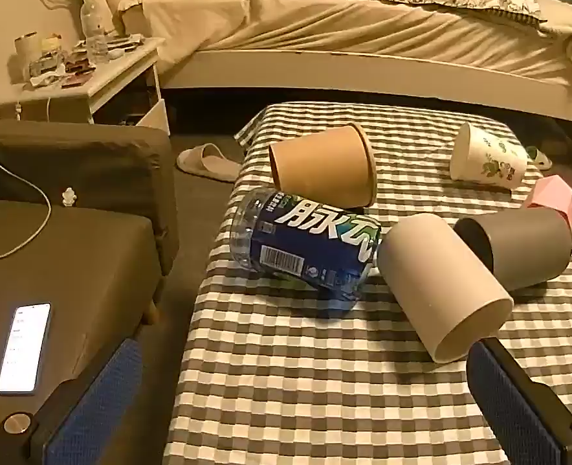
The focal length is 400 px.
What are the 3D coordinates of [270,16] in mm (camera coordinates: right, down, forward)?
(-57, -720, 1194)

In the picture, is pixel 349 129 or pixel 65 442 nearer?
pixel 65 442

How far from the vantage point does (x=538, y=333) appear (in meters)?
0.283

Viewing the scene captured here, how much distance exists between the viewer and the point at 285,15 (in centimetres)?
118.8

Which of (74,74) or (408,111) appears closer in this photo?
(408,111)

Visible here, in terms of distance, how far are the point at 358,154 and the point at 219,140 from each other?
1.268 meters

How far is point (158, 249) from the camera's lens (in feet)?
2.655

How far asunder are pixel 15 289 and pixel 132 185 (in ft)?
0.983

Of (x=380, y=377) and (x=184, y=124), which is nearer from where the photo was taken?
(x=380, y=377)

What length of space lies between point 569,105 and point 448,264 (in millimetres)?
1420

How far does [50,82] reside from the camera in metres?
0.888

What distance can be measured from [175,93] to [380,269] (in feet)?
5.133

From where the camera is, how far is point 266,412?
24.9cm

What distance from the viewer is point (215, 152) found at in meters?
1.410

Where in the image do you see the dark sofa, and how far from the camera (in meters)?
[13, 274], 0.603 meters

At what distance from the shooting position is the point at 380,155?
0.486 meters

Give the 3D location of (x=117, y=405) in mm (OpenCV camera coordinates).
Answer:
(-44, 45, 91)

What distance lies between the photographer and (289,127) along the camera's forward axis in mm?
540
